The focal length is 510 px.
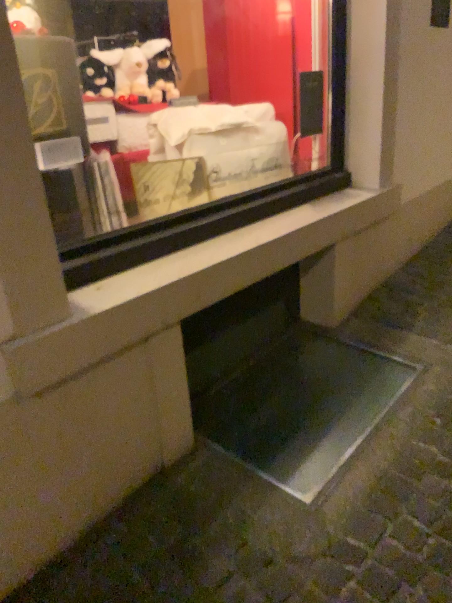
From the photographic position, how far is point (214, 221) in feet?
6.63

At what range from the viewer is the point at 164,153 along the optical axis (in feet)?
8.17

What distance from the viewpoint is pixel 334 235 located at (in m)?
2.32

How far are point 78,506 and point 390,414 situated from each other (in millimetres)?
1192

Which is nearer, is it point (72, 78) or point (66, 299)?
point (66, 299)

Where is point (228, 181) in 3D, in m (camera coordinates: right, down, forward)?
(0.02, -0.53, 2.40)

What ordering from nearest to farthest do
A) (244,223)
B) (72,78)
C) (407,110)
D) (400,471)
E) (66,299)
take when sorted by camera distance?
(66,299)
(72,78)
(400,471)
(244,223)
(407,110)

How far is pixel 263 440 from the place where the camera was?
192cm

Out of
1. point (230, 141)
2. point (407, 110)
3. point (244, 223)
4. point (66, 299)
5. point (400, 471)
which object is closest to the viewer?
point (66, 299)

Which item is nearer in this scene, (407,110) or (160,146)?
(160,146)

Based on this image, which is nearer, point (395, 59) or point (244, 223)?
point (244, 223)

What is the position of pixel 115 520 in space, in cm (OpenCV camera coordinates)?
(-35, 72, 163)

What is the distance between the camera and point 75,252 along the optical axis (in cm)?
162

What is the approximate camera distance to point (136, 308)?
151 centimetres

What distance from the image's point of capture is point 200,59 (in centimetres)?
347

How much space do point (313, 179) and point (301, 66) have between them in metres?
0.66

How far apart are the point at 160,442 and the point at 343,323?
1243 mm

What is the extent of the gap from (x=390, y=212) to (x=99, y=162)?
165 cm

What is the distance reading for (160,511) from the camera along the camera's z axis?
1.66 meters

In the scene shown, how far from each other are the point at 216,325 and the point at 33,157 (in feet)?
3.84

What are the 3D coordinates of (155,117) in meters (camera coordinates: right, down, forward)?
(-0.34, -0.87, 2.50)

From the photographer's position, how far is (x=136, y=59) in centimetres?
272

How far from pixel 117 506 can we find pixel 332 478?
28.5 inches
